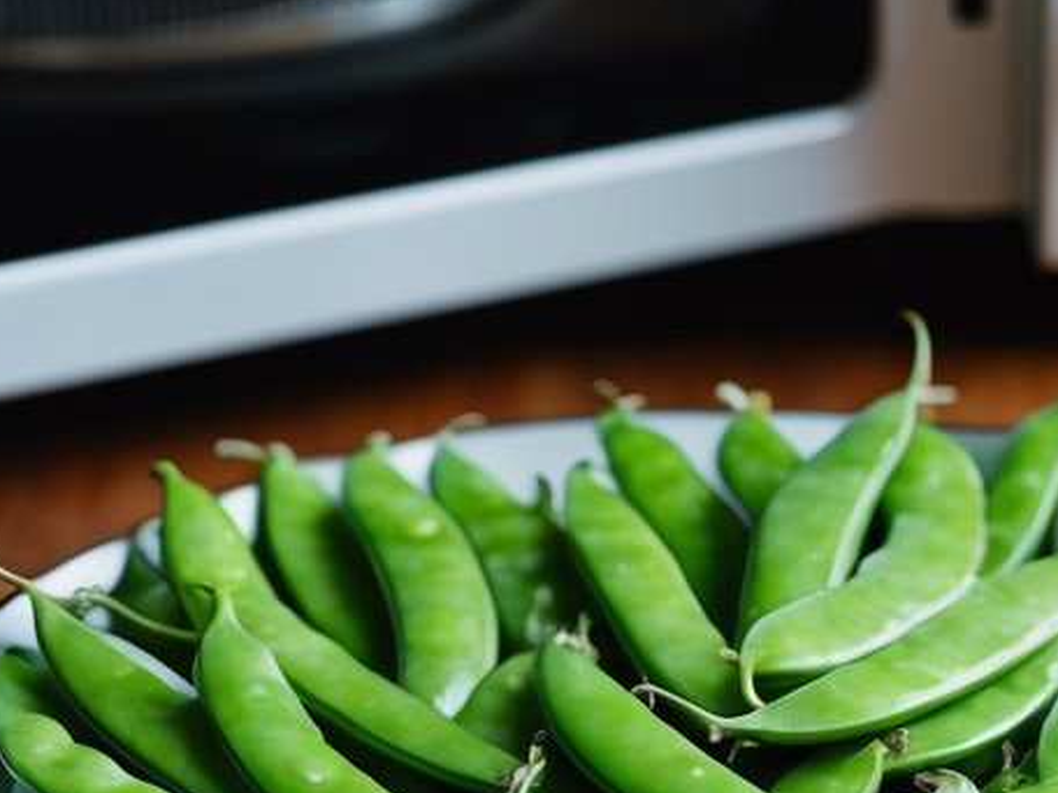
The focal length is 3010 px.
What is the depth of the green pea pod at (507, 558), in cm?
81.2
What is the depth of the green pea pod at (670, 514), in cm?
82.5
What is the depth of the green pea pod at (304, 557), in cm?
81.3
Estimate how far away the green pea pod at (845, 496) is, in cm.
79.7
